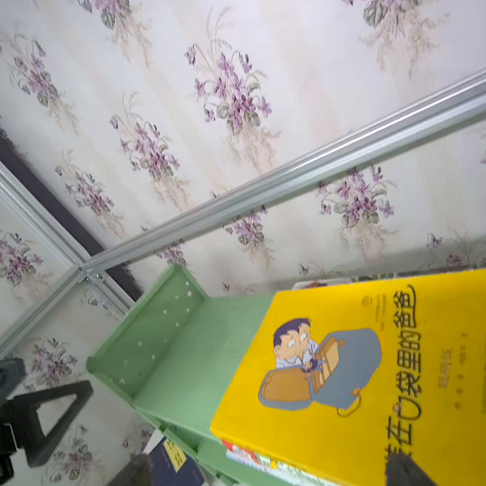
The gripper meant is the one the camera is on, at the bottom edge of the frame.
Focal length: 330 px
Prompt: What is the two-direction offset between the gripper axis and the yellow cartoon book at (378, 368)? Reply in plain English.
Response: The in-plane displacement from the gripper axis to the yellow cartoon book at (378, 368) amounts to 3.0 inches to the right and 2.4 inches down.

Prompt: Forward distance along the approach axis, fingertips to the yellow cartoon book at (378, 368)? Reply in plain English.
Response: Depth-wise, along the approach, the yellow cartoon book at (378, 368) lies in front of the fingers by 4.5 inches.

